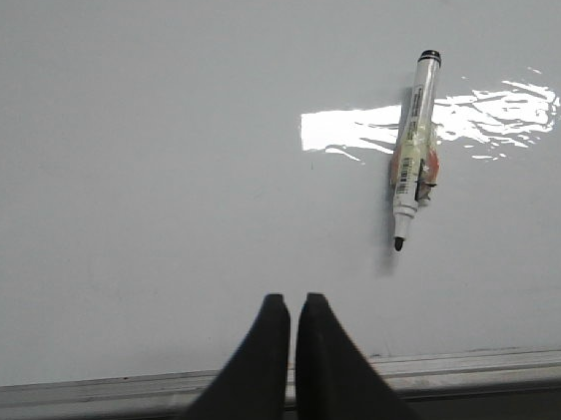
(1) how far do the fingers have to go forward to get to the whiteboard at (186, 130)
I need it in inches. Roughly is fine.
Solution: 9 inches
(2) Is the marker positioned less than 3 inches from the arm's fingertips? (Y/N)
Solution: N
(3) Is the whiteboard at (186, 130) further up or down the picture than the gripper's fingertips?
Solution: up
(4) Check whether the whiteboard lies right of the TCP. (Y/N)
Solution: N
